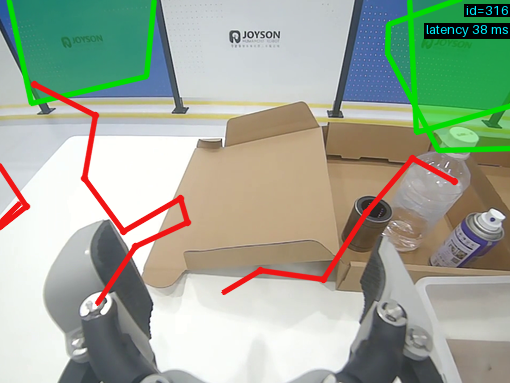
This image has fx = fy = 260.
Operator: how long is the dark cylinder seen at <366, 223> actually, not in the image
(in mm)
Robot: 84
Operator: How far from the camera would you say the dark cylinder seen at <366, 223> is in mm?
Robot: 335
